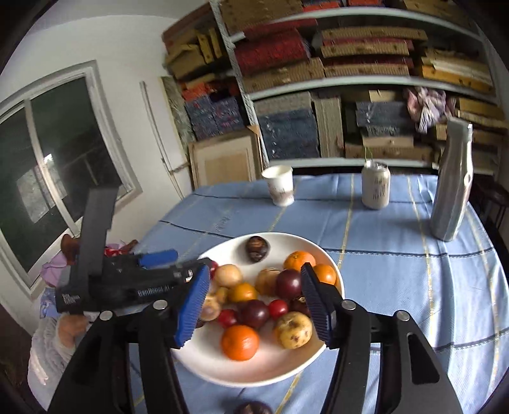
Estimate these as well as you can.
the dark brown fruit at column 257, row 248 grip opening = 40 millimetres
which nearer the dark brown fruit at column 257, row 248 or the dark red plum at column 288, row 283 = the dark red plum
Distance (the dark brown fruit at column 257, row 248, the white plate at column 280, row 366) = 193 millimetres
